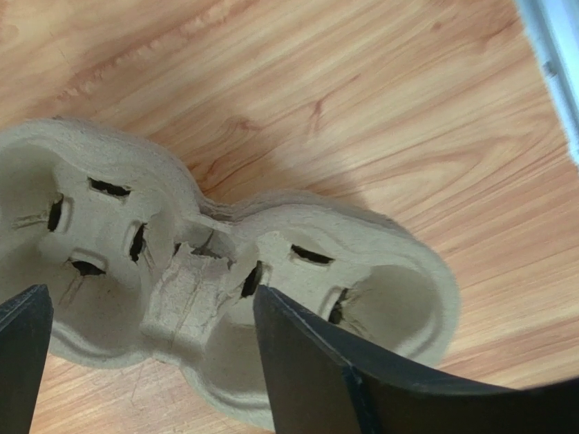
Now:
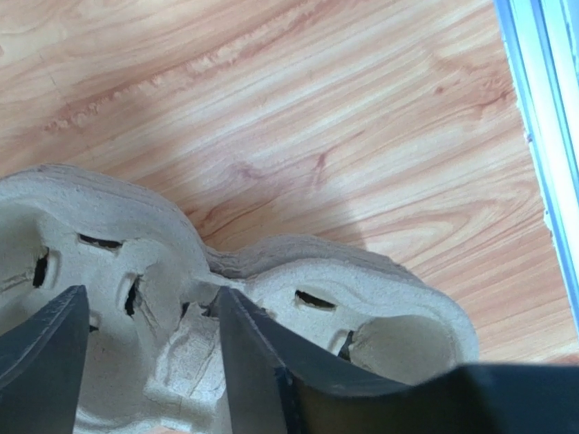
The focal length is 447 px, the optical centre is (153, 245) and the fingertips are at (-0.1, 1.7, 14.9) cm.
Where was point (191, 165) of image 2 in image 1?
[190, 121]
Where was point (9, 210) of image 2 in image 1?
[24, 152]
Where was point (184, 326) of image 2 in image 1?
[174, 263]
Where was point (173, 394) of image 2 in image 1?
[166, 331]
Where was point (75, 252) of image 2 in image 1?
[87, 199]
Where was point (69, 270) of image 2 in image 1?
[81, 216]
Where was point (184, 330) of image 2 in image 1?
[174, 267]
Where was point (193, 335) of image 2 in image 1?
[181, 271]
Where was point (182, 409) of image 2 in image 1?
[174, 345]
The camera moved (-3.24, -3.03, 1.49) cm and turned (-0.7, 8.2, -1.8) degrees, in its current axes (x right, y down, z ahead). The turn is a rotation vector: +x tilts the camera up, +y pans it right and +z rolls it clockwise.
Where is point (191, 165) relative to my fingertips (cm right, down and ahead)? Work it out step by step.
Same point in image 1: (190, 121)
Lens distortion: small
Corrected for the turn = (190, 121) rotated by (0.7, -8.2, 1.8) degrees = (130, 116)
Shift in x = 130 - 191 = -61 px
Pixels from centre = 130 - 153 = -23 px
Depth = (focal length · move right - pixels from centre · move ahead) / shift = (447 · (-3.24) - (-23) · 1.49) / (-61) = (-1448.28 - (-34.27)) / (-61) = -1414.01 / (-61) = 23.2 cm
Right of the camera = (x - centre x) · depth / focal length = (191 - 153) · 23.2 / 447 = 2.0 cm
Down from the camera = (y - centre y) · depth / focal length = (165 - 245) · 23.2 / 447 = -4.2 cm
Offset = (right, down, depth) - fingertips = (2.0, -4.2, 23.2) - (-0.1, 1.7, 14.9) = (2.1, -5.9, 8.3) cm
Would closing now pinch that exact spot? no
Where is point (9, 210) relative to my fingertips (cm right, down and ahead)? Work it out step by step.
Same point in image 1: (24, 152)
Lens distortion: small
Corrected for the turn = (24, 152) rotated by (0.7, -8.2, 1.8) degrees = (-46, 136)
Shift in y = 136 - 210 = -74 px
Pixels from centre = 136 - 245 = -109 px
Depth = (focal length · move down - pixels from centre · move ahead) / shift = (447 · (-3.03) - (-109) · 1.49) / (-74) = (-1354.41 - (-162.41)) / (-74) = -1192 / (-74) = 16.1 cm
Right of the camera = (x - centre x) · depth / focal length = (9 - 153) · 16.1 / 447 = -5.2 cm
Down from the camera = (y - centre y) · depth / focal length = (210 - 245) · 16.1 / 447 = -1.3 cm
Offset = (right, down, depth) - fingertips = (-5.2, -1.3, 16.1) - (-0.1, 1.7, 14.9) = (-5.1, -3.0, 1.2) cm
Would closing now pinch that exact spot? no
